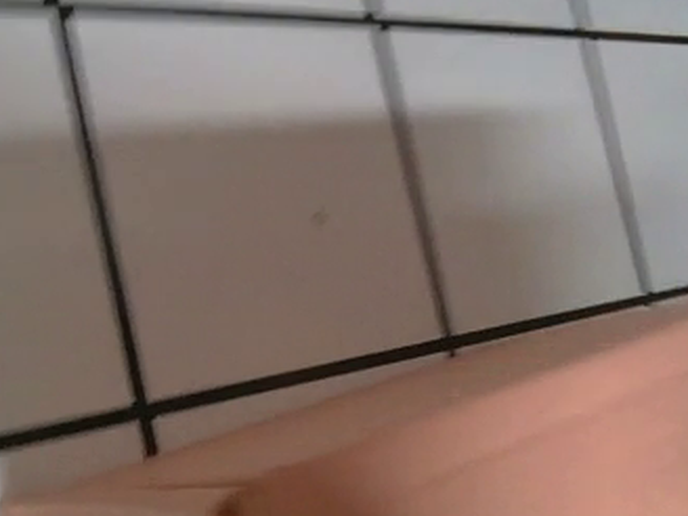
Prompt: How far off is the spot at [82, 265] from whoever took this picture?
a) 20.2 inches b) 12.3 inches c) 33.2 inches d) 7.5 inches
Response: d

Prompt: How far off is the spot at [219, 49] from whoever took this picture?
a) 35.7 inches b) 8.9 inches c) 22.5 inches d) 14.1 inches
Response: b

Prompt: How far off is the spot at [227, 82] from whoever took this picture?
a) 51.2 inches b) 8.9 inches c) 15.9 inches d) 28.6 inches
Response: b

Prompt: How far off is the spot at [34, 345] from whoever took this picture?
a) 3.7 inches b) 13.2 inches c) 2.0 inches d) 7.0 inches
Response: d

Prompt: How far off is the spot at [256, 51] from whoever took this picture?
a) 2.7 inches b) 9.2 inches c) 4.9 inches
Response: b

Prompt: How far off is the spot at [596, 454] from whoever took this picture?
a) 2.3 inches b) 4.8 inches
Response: b

